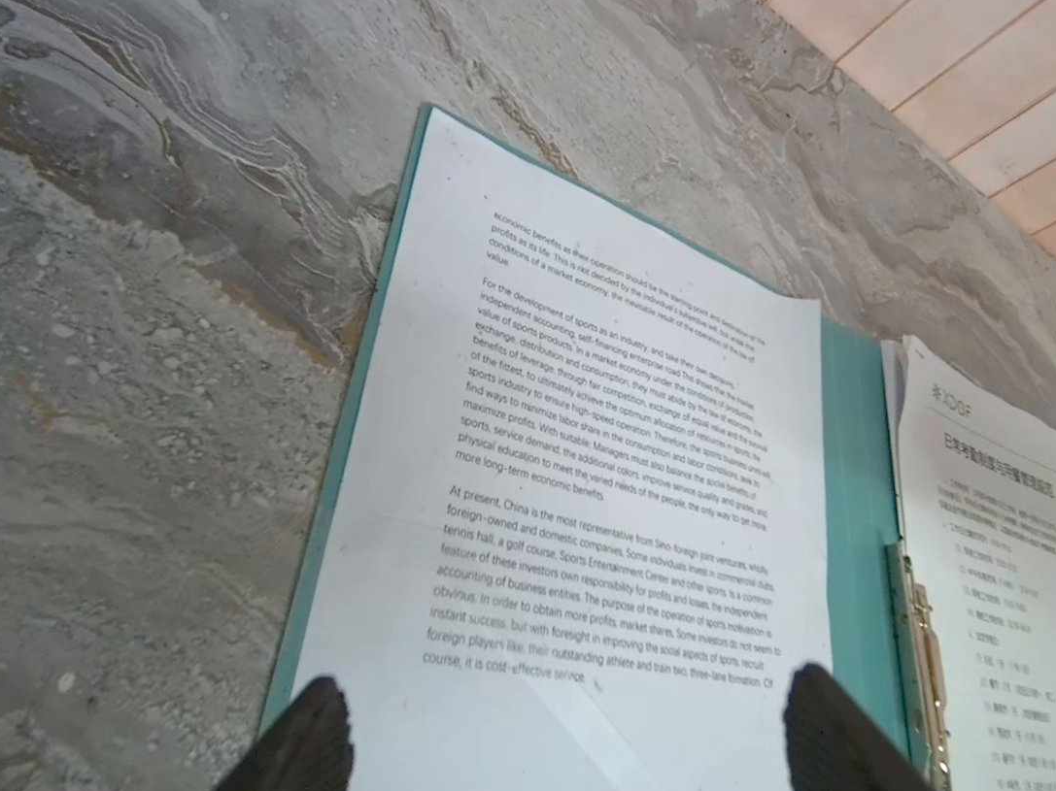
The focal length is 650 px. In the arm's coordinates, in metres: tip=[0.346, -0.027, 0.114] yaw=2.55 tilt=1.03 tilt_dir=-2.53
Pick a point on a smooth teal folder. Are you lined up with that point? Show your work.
Smooth teal folder: pixel (872, 661)
Spot straight below the gripper: (355, 698)
Error right in the picture ≈ 0.222 m
Error up in the picture ≈ 0.010 m
Picture right, in the arm's axes = (cos(yaw), sin(yaw)) = (cos(2.55), sin(2.55)) = (-0.830, 0.558)
Picture up, in the arm's axes = (-sin(yaw), cos(yaw)) = (-0.558, -0.830)
Move = error right * picture right + error up * picture up = 0.222 * (-0.830, 0.558) + 0.010 * (-0.558, -0.830) = (-0.190, 0.116) m
Target = tip + move = (0.346, -0.027) + (-0.190, 0.116) = (0.156, 0.089) m
Length of the move = sqrt((-0.190)^2 + 0.116^2) = 0.223 m
Lined up (within 0.02 m)? 0.223 >= 0.02, so no
